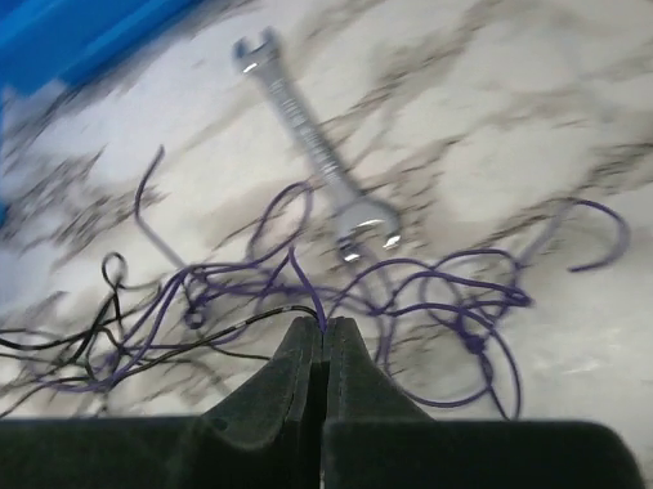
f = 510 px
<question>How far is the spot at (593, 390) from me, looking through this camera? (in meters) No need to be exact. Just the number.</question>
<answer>0.18</answer>
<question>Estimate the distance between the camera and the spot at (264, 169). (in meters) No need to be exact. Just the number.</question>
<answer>0.25</answer>
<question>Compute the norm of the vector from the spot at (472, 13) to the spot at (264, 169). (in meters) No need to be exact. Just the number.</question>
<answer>0.12</answer>
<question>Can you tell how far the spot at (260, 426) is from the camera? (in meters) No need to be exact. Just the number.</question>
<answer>0.07</answer>
